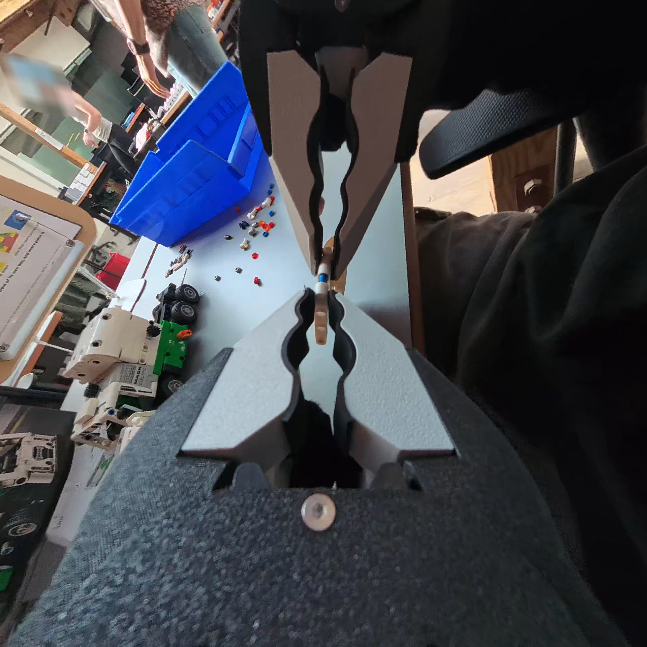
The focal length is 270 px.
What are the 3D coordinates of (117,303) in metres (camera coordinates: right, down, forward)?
(-0.472, -0.045, 0.622)

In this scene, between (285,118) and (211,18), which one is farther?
(211,18)

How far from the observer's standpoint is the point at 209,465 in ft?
0.200

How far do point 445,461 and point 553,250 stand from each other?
0.223m

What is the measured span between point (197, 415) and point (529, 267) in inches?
9.55

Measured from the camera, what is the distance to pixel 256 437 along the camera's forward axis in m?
0.066

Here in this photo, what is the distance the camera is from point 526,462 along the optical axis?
0.200 m

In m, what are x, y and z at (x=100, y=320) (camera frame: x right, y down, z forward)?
(-0.223, -0.003, 0.272)

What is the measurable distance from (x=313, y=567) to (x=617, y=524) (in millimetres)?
185

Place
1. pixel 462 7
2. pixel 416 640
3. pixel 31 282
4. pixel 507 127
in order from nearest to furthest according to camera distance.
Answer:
pixel 416 640 → pixel 462 7 → pixel 507 127 → pixel 31 282

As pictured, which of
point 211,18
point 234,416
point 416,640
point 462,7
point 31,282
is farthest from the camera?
point 211,18

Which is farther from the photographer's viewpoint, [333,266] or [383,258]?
[383,258]

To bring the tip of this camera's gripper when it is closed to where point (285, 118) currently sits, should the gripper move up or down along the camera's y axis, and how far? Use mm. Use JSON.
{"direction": "up", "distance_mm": 83}

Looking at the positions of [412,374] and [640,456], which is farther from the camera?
[640,456]

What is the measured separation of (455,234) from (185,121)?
0.550m

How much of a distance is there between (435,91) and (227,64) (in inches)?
16.61

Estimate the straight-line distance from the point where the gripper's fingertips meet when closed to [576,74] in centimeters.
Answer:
24.4

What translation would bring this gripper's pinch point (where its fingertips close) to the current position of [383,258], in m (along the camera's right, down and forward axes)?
(0.048, -0.037, 0.063)

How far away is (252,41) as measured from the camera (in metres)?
0.120

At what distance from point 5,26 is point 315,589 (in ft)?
28.149

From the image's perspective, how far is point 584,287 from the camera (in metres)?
0.160

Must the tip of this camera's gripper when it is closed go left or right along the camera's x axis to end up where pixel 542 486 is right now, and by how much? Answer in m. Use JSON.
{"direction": "right", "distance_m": 0.151}

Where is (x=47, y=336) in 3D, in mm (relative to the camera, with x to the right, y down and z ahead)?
(-1457, 70, 1434)

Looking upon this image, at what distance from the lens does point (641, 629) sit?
5.11 inches

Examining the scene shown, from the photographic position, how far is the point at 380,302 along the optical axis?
0.201m

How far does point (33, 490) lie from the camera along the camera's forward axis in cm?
37.7

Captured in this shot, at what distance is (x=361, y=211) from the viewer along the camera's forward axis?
13.7cm
